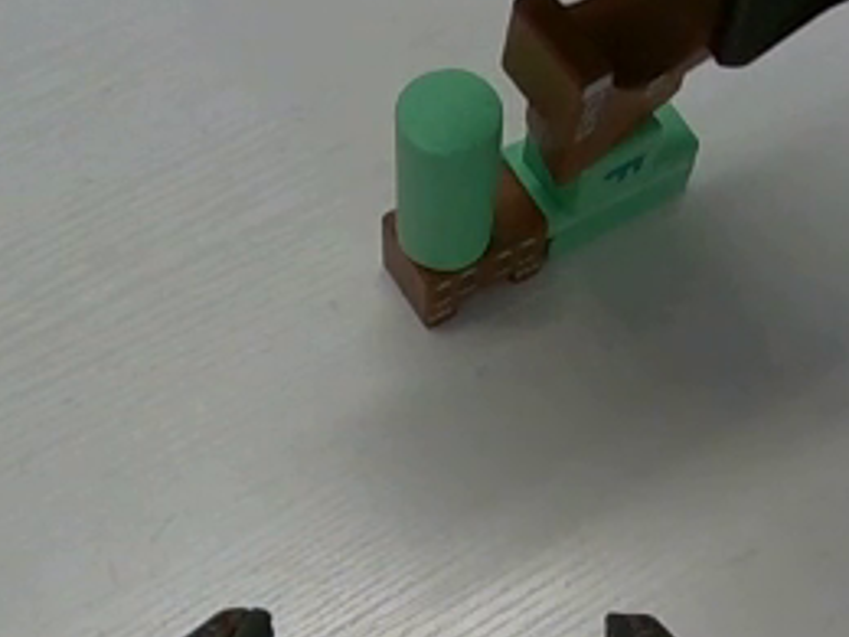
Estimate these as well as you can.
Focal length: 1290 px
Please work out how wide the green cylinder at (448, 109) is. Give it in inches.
I'd put it at 1.1 inches.

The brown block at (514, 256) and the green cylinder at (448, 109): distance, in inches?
Roughly 2.9 inches in a straight line.

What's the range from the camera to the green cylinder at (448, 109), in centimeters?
Close to 34.4 centimeters.

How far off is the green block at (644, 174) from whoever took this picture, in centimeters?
Around 40.6 centimeters.

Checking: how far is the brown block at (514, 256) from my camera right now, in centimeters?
Around 40.8 centimeters.

